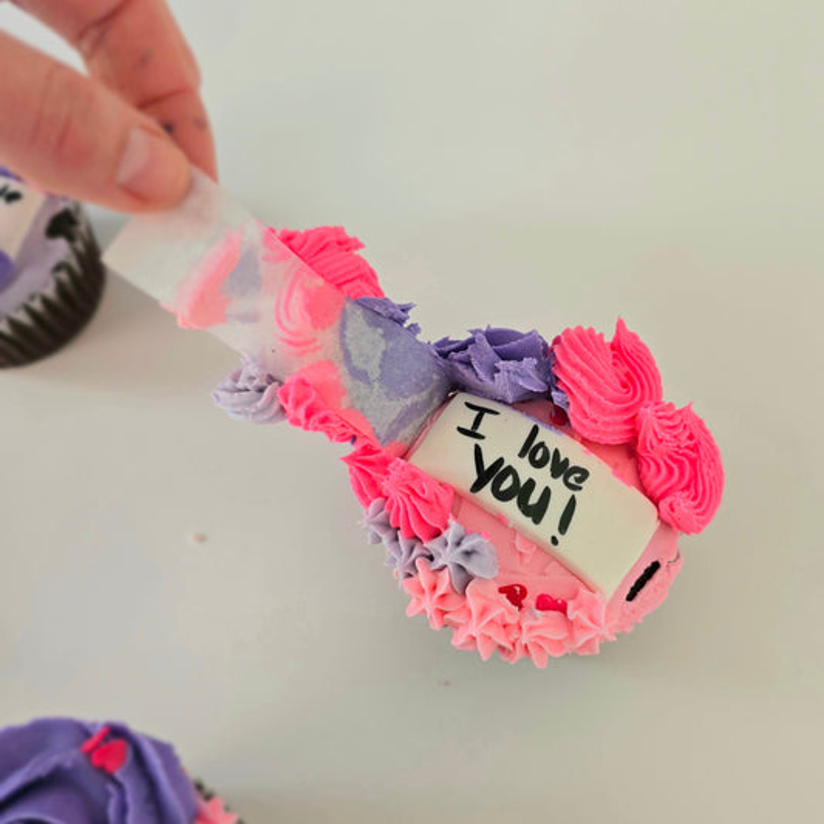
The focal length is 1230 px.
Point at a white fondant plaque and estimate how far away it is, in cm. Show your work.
Pixel: (541, 486)
Opposite edges: (436, 421), (640, 554)
Span in the image = √((640 − 436)² + (554 − 421)²) = 244 px
True span ≈ 5.1 cm
Distance = focal length × true span ÷ span in the image = 1230 × 5.1 ÷ 244 = 25.7 cm
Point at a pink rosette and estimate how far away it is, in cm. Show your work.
Pixel: (679, 466)
Opposite edges: (660, 404), (699, 531)
Span in the image = √((699 − 660)² + (531 − 404)²) = 133 px
True span ≈ 2.9 cm
Distance = focal length × true span ÷ span in the image = 1230 × 2.9 ÷ 133 = 26.8 cm
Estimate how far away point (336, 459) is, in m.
0.334
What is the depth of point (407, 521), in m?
0.256
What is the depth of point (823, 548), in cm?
30.6
